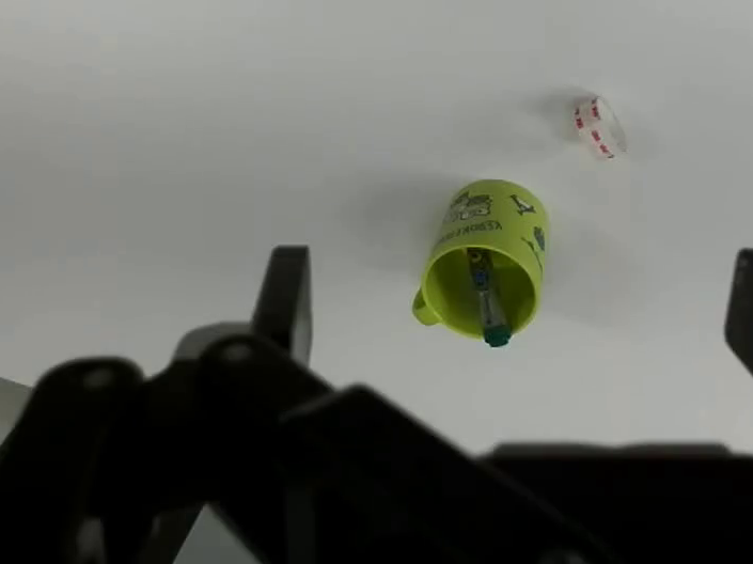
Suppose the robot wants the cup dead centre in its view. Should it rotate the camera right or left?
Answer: right
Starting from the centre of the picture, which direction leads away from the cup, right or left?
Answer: left
